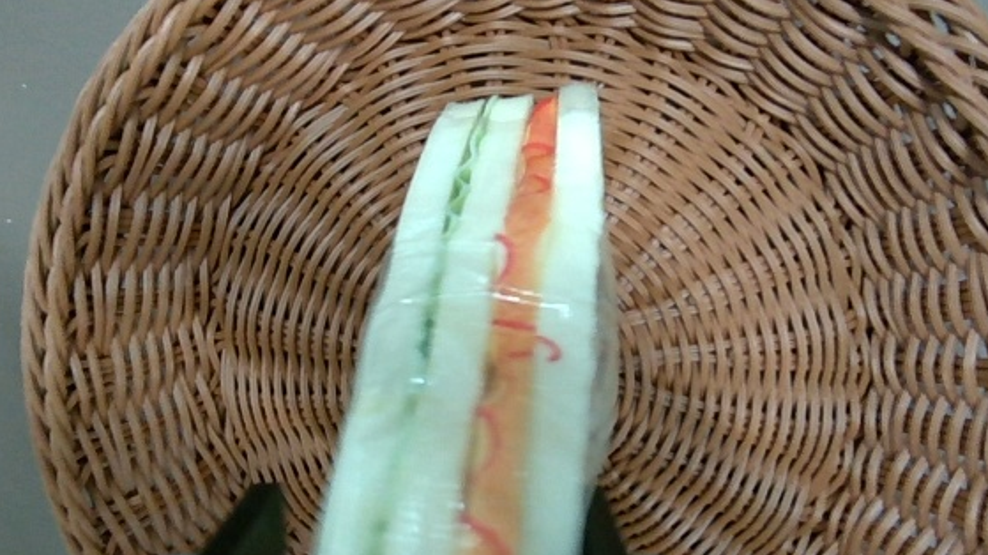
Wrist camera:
Find the left/right offset of the reddish-brown wicker basket at (179, 299) relative to the tips of the gripper. Reply in plain English.
=> Approximately 3.5 inches left.
Find the left/right offset of the sandwich at (488, 389) relative to the tips of the gripper. Reply in plain English.
=> Approximately 0.5 inches right.
How far does the hand have to reach forward to get level with the reddish-brown wicker basket at (179, 299)? Reply in plain English.
=> Looks like 2.9 inches.
